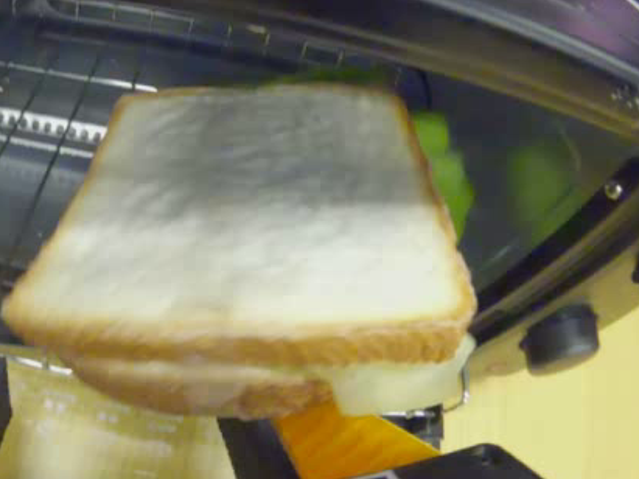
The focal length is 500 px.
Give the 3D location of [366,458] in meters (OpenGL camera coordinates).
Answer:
(0.015, -0.055, -0.102)

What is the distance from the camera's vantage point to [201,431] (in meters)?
0.200

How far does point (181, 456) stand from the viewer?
18.9 cm

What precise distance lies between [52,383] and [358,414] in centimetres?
13.8

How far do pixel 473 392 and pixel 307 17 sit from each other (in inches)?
10.25

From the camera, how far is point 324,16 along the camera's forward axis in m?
0.062

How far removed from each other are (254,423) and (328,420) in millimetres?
18

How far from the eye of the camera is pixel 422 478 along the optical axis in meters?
0.084

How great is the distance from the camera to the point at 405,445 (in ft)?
0.351

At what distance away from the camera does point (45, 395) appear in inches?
7.05

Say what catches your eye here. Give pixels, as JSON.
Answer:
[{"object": "white-bread sandwich", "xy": [249, 237]}]

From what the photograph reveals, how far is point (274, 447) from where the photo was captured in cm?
10.8

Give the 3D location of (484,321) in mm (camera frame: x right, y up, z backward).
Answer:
(66, -36, -182)

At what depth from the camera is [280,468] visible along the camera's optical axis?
0.325 ft
